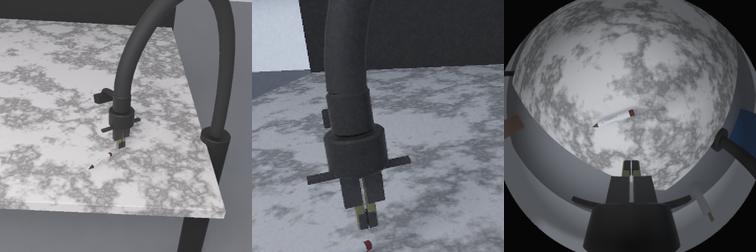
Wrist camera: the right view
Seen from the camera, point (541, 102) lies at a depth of 15 cm.
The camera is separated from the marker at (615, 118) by 15 cm.
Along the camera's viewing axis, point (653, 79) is 14 cm out.
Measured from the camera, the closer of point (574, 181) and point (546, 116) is point (546, 116).
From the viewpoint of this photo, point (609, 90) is 15 cm away.
